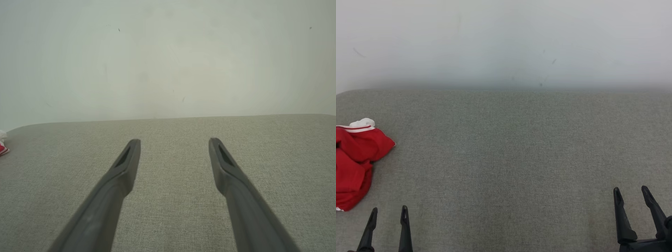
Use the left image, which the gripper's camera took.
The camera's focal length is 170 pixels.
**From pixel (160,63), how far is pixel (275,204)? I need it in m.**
0.490

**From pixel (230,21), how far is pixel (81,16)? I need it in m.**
0.450

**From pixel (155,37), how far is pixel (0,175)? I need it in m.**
0.499

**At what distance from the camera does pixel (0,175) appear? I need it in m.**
0.339

